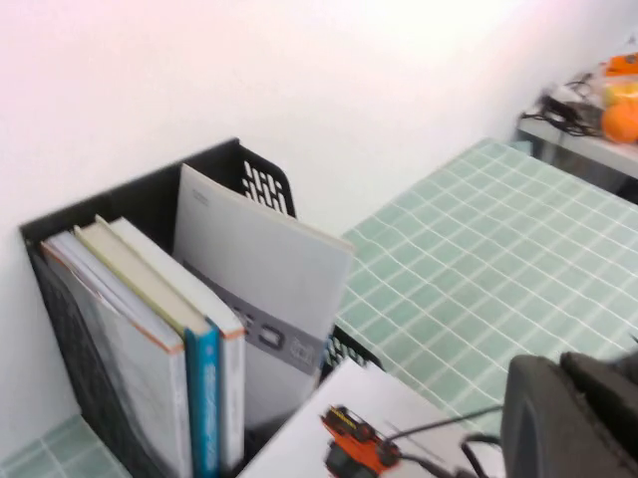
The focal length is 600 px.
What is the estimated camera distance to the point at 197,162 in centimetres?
65.6

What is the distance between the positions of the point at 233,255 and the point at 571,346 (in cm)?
47.7

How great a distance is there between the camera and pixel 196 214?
62.1cm

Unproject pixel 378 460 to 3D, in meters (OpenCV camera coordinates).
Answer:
(0.054, 0.204, 0.576)

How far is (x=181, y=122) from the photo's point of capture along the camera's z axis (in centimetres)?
62.7

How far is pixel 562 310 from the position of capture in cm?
85.0

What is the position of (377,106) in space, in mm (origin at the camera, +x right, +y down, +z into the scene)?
(80, -199, 865)

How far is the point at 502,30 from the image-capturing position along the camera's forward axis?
1020 mm

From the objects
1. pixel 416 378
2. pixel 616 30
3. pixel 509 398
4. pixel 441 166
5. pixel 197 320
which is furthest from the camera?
pixel 616 30

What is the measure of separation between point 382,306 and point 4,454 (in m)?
0.495

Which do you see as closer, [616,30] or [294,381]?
[294,381]

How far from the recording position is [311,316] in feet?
1.865

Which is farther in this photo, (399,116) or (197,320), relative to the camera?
(399,116)

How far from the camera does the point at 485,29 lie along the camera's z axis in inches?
38.50

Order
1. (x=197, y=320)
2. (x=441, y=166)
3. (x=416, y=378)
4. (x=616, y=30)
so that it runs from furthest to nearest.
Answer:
(x=616, y=30) > (x=441, y=166) > (x=416, y=378) > (x=197, y=320)

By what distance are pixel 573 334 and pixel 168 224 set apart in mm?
546

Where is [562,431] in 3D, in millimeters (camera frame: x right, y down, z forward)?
(33, 26, 84)

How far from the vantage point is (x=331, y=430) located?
0.597 metres

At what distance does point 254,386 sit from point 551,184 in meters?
0.689

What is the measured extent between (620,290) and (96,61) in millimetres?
747

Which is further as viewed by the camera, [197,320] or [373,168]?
[373,168]

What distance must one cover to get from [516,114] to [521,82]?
72 millimetres

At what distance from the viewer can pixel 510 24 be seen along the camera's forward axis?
1.030 meters
